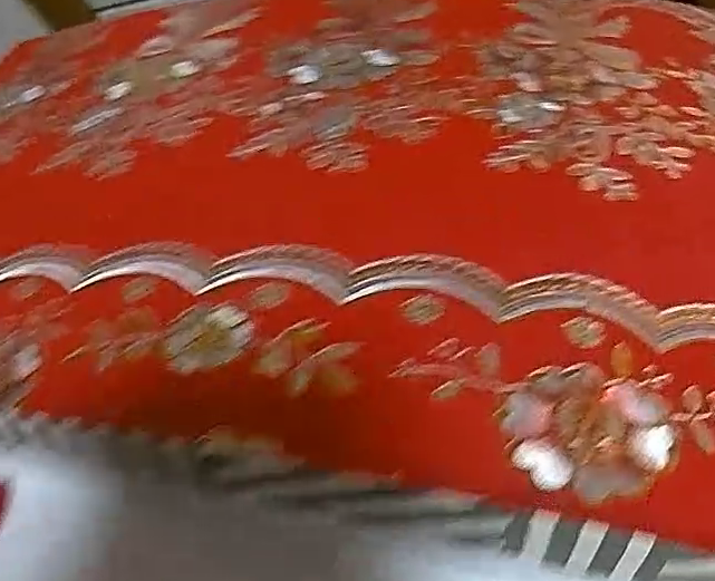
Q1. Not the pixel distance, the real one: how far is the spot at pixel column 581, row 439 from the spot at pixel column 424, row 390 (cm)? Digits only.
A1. 4.6

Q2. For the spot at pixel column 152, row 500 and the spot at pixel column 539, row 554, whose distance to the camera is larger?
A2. spot at pixel column 152, row 500

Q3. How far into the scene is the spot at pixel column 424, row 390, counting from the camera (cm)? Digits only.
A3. 19.4

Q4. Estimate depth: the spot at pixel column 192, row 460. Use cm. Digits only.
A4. 14.7

